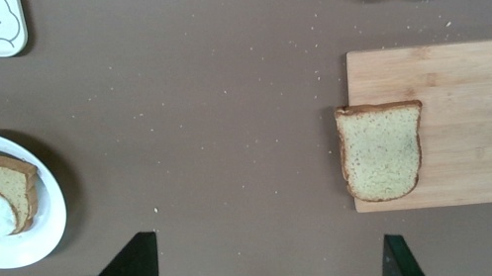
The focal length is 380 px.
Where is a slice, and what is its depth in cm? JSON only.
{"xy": [381, 154], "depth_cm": 52.0}
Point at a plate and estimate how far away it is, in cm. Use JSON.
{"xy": [18, 250], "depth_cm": 59.4}
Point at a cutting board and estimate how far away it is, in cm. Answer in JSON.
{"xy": [469, 120], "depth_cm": 52.2}
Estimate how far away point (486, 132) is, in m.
0.527
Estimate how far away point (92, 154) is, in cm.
56.5
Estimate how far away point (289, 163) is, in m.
0.562
